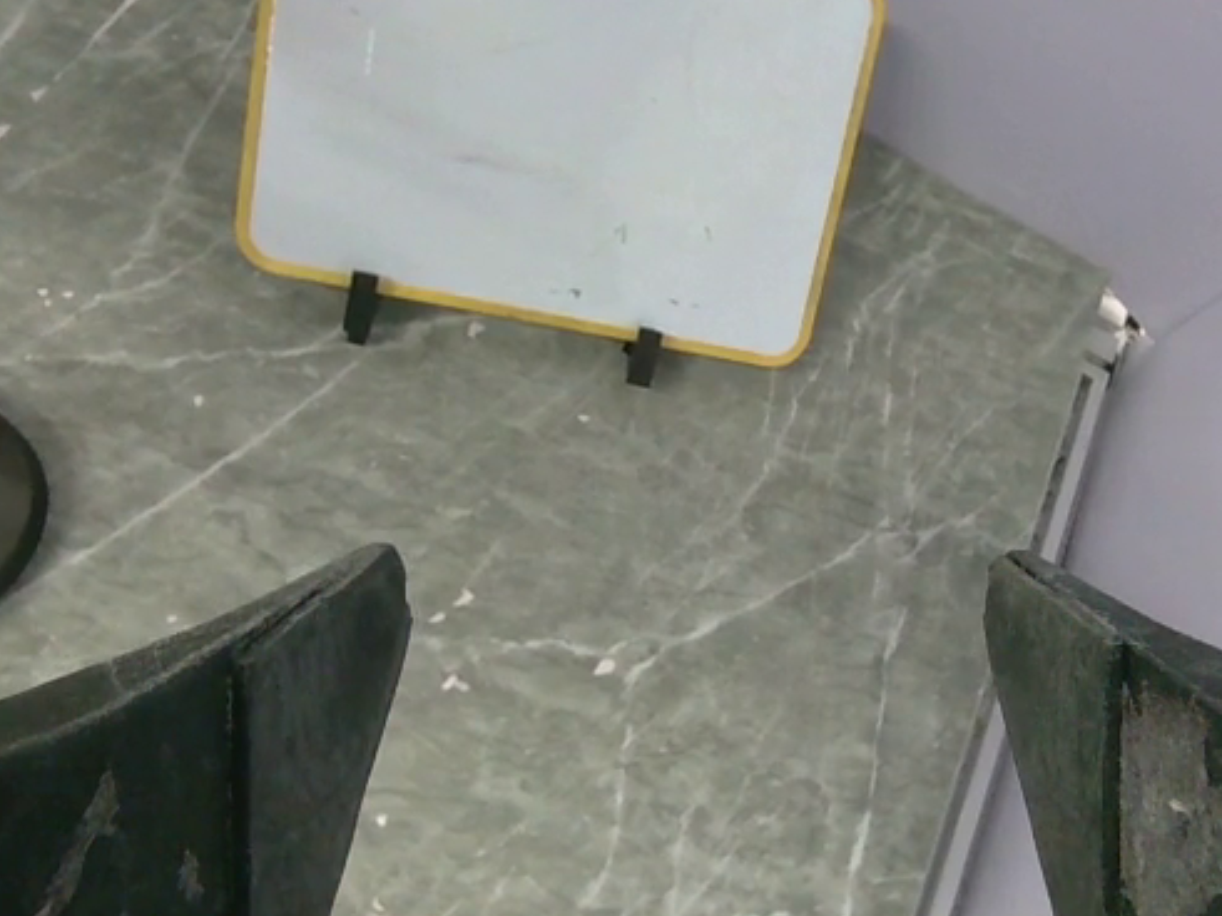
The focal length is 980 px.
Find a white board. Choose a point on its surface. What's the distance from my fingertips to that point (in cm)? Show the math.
Where the fingertips would meet: pixel (712, 559), depth ≈ 14.9 cm
White board: pixel (546, 100), depth ≈ 49.1 cm
Forward = object depth - fingertip depth = 49.1 - 14.9 = 34.2 cm
Right of the fingertips ≈ -9.1 cm
Down from the fingertips ≈ -19.1 cm
Distance = √(forward² + right² + down²) = √(34.2² + (-9.1)² + (-19.1)²) = 40.2 cm
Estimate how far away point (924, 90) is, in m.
0.597
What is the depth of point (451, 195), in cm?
49.3
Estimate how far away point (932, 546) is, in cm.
56.3
